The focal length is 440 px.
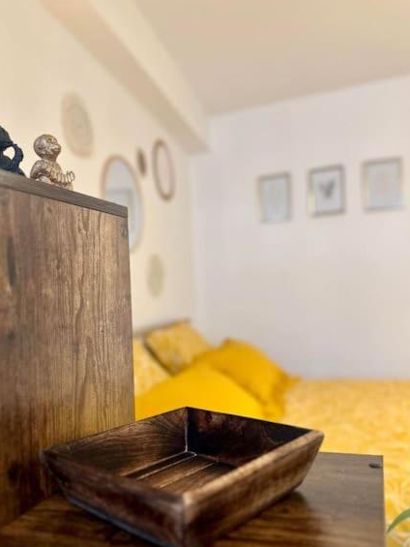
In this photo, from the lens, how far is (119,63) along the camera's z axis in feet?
6.92

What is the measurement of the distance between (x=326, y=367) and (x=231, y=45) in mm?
2199

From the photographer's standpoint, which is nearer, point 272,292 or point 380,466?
point 380,466

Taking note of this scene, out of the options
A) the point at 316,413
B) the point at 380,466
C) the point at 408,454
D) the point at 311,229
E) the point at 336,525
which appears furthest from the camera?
the point at 311,229

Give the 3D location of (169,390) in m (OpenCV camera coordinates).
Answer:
(-0.13, 0.43, 1.62)

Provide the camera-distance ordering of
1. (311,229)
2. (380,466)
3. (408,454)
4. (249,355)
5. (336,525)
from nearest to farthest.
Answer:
(336,525)
(380,466)
(408,454)
(249,355)
(311,229)

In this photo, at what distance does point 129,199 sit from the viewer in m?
2.39

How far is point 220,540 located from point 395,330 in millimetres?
2735

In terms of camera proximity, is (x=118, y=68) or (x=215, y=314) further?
(x=215, y=314)

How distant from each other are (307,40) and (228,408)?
6.63ft

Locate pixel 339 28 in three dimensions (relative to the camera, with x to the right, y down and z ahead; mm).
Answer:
(721, -1308, 2317)

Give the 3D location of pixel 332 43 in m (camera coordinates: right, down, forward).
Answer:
(0.72, -1.31, 2.46)

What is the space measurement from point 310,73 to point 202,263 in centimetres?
156

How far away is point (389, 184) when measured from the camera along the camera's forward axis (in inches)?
118

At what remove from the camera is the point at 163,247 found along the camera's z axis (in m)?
2.88

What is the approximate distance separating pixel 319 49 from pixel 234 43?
518mm

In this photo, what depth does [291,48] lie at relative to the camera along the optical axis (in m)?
2.50

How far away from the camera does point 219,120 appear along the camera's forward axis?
135 inches

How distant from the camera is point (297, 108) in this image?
320 centimetres

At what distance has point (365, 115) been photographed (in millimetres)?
3034

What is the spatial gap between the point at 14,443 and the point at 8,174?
15.1 inches

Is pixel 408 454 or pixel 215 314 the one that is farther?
pixel 215 314

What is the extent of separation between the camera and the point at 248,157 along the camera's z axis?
132 inches
